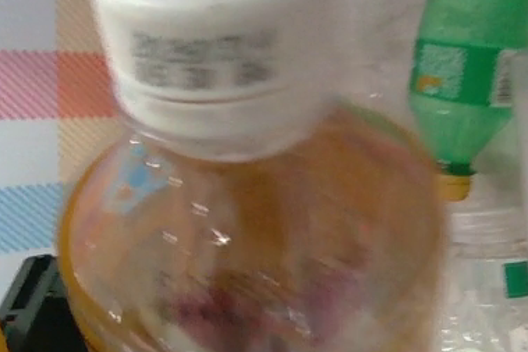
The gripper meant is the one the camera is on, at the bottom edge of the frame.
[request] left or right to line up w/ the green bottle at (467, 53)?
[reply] I'm going with right.
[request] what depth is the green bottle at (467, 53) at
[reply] It's 11.4 inches away.
